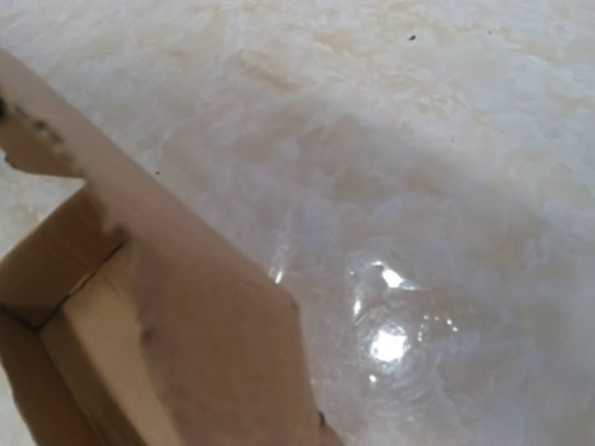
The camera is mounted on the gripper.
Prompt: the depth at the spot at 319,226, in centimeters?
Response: 26.0 centimeters

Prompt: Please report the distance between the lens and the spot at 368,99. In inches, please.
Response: 11.7 inches

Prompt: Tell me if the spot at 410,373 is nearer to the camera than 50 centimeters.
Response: yes

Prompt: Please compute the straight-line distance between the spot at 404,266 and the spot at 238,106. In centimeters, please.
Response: 16.5 centimeters

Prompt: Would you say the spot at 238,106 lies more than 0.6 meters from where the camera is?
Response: no

